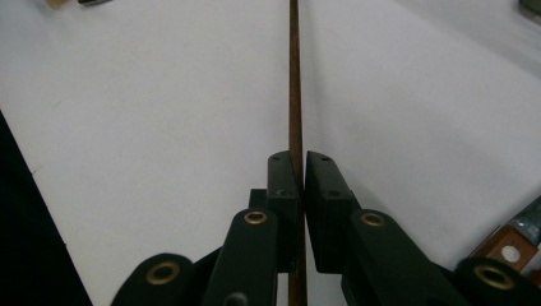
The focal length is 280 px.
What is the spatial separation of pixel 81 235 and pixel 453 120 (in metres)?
0.20

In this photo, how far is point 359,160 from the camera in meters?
0.14

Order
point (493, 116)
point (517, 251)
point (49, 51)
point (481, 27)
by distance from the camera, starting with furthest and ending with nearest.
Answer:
point (49, 51), point (481, 27), point (493, 116), point (517, 251)

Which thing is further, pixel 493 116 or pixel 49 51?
pixel 49 51

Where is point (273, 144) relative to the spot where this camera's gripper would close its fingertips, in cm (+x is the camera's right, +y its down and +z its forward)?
(-0.7, -1.3, 3.2)

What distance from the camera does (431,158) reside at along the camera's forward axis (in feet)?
0.43

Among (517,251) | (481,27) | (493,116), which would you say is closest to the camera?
(517,251)

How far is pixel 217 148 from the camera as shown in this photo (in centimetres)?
14.7

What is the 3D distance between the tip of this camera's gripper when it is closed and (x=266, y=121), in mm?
47

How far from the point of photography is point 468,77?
144mm

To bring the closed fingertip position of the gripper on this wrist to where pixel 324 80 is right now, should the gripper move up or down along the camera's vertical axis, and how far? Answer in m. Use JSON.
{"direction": "up", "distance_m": 0.049}

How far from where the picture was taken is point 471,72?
0.476 ft

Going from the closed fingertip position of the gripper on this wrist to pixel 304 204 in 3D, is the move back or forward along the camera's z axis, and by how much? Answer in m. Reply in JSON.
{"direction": "back", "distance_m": 0.019}

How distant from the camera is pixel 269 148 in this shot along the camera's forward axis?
143 millimetres

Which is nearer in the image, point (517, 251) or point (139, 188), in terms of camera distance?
point (517, 251)

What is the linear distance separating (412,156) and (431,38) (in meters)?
0.07

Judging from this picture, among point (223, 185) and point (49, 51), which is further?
point (49, 51)

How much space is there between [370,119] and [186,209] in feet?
0.34

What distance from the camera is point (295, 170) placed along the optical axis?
0.320 feet

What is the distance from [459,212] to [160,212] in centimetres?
13.9

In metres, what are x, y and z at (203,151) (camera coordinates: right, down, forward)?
(-0.035, -0.002, 0.148)

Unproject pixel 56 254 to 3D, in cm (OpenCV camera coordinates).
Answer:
(-10.7, 5.0, 13.8)

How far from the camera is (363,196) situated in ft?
0.42

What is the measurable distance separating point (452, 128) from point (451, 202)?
3.7 cm

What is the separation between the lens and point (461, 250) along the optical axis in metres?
0.11

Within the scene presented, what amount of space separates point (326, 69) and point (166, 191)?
110 mm

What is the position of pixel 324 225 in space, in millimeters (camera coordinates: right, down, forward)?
(15, 19, 74)
